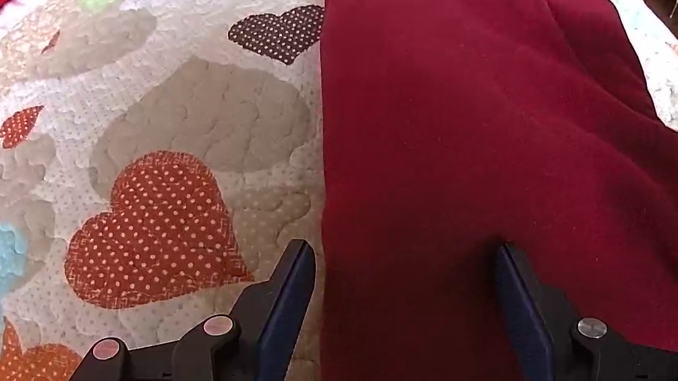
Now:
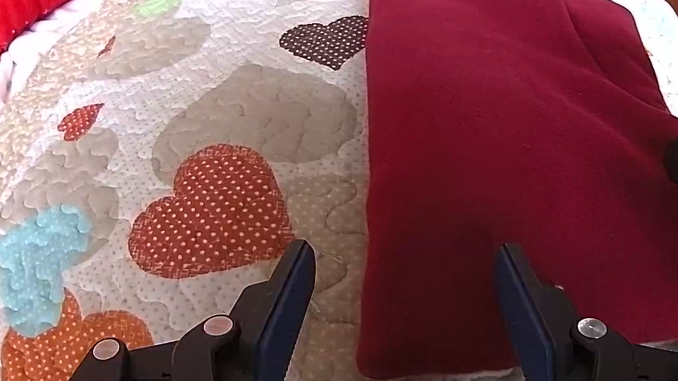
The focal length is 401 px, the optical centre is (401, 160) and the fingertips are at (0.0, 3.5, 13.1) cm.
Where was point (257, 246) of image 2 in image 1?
[200, 270]
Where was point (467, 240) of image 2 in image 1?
[445, 250]
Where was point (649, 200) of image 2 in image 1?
[646, 205]
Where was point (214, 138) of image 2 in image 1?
[154, 144]
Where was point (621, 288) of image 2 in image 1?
[616, 298]
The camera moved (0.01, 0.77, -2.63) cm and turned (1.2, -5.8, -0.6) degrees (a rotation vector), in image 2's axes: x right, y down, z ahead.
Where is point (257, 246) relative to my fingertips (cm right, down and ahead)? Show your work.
Same point in image 1: (200, 270)
Lens distortion: too large to triangulate
Depth by eye: about 18.7 cm
Right of the camera: about -7.2 cm
Down from the camera: about 4.3 cm
Offset = (right, down, depth) - fingertips = (-7.2, 4.3, 18.7) - (0.0, 3.5, 13.1) = (-7.2, 0.8, 5.6) cm
If I closed now, would that point be between the fingertips? no
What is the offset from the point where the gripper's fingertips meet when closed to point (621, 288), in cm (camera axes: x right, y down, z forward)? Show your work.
Same point in image 1: (616, 298)
Lens distortion: large, but it has little effect on this depth
Corrected for the turn = (616, 298) rotated by (-1.2, 5.8, 0.6) degrees = (672, 319)
Parallax in x = 672 - 621 = 51 px
Pixels from centre = 672 - 401 = 271 px
Depth = (focal length * move right - pixels from centre * move ahead) / parallax = (401 * 0.01 - 271 * (-2.63)) / 51 = (4.01 - (-712.73)) / 51 = 716.74 / 51 = 14.1 cm
Right of the camera: about 9.0 cm
Down from the camera: about 5.3 cm
Offset = (right, down, depth) - fingertips = (9.0, 5.3, 14.1) - (0.0, 3.5, 13.1) = (9.0, 1.8, 1.0) cm
If I closed now, would that point be between the fingertips? no
